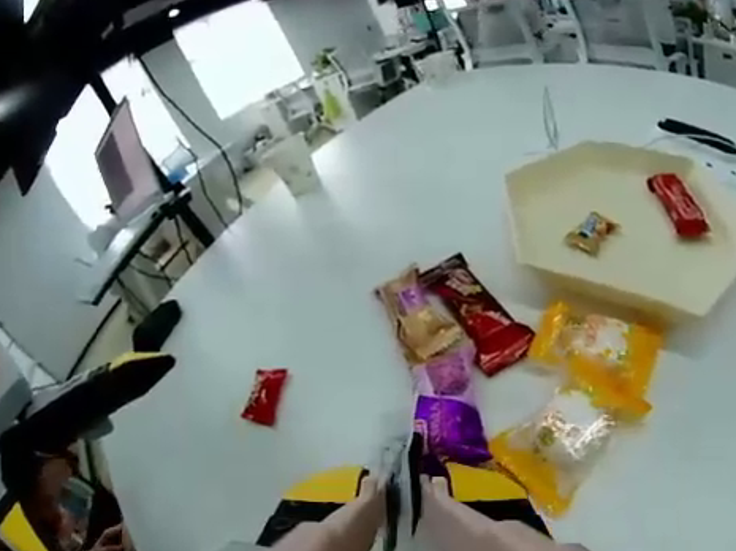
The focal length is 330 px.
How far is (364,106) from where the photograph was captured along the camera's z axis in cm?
350.5

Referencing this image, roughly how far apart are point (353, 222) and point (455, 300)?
19.2 centimetres

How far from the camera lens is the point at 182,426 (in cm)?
25.5

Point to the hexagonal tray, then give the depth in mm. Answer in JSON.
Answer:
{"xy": [638, 271], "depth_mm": 171}

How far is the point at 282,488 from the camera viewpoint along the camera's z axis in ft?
0.577

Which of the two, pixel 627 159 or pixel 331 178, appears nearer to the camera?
pixel 627 159

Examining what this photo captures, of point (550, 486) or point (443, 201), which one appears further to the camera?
point (443, 201)

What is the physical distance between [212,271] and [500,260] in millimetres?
399

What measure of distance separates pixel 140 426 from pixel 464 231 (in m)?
0.401

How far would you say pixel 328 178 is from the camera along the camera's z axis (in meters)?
0.519

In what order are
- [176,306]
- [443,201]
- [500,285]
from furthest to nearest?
[176,306] > [443,201] > [500,285]

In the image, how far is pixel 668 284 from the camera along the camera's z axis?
15.3 cm

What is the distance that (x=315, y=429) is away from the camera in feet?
0.654

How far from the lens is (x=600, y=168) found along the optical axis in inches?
10.05

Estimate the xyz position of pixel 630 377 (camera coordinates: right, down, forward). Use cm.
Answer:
(13.0, 4.8, 12.3)

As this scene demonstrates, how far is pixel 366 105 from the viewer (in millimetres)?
3506

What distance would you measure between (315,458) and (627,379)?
0.608 ft

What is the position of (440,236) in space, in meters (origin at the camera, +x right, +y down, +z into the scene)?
(0.063, -0.035, 0.289)
